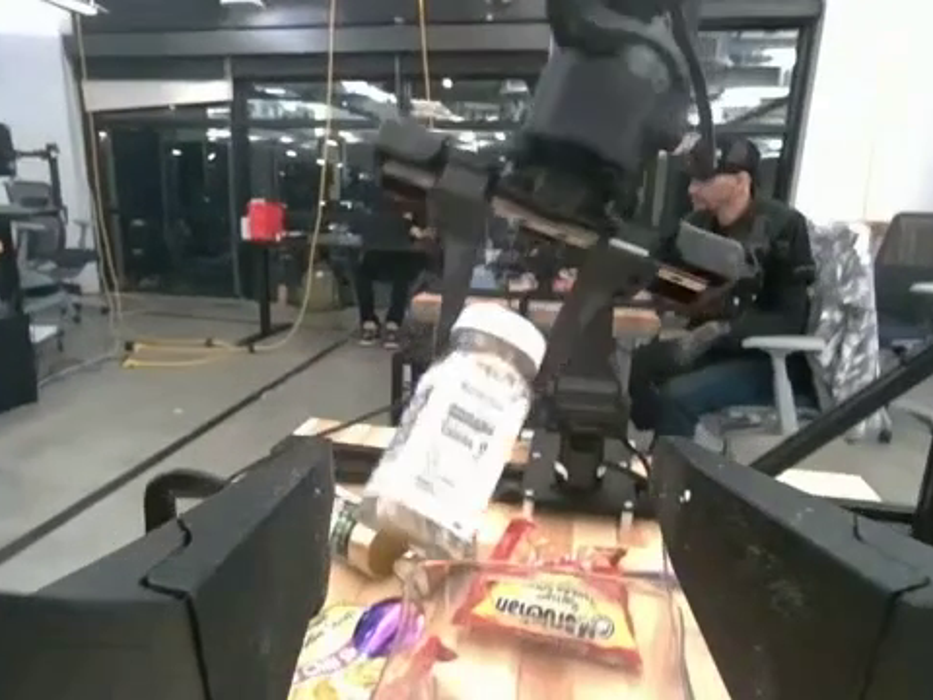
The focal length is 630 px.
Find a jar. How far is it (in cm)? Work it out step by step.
Pixel: (451, 446)
Endpoints: (411, 543), (503, 305)
Size in the image = sqrt((503 - 411)**2 + (543 - 305)**2) = 255 px
Actual size ~ 11.2 cm
Distance from the camera = focal length * actual size / size in the image = 630 * 11.2 / 255 = 27.7 cm
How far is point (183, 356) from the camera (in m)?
4.419
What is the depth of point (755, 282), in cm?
193.8
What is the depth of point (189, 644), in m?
0.056
